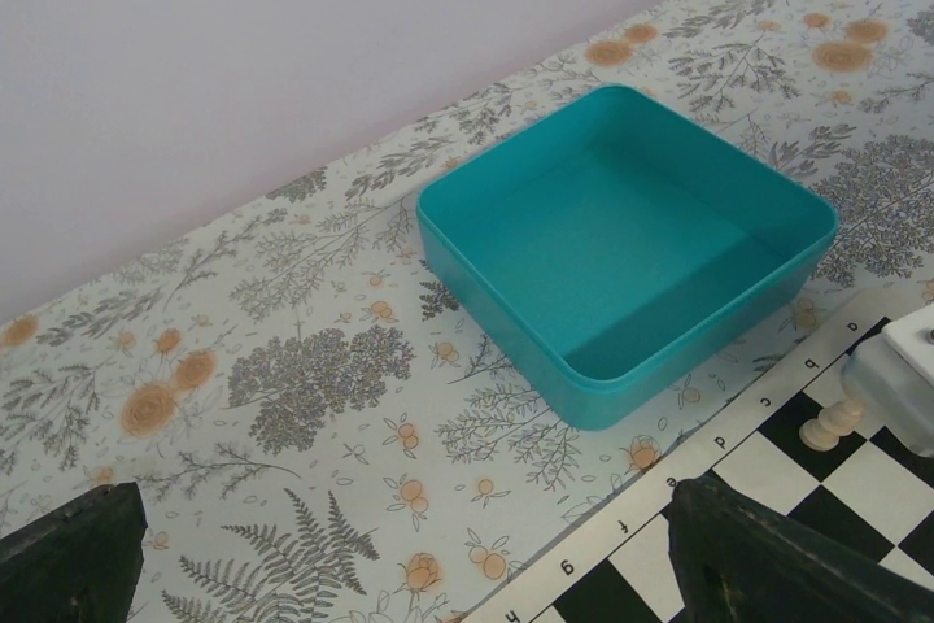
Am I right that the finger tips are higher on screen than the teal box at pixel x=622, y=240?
no
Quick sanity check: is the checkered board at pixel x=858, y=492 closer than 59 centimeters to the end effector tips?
yes
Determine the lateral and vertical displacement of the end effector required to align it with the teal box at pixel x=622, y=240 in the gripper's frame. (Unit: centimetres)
15.4 centimeters right, then 5.0 centimeters down
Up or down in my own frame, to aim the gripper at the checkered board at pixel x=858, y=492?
down
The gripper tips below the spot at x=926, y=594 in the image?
no
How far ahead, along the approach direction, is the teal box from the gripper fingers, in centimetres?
30.6 centimeters
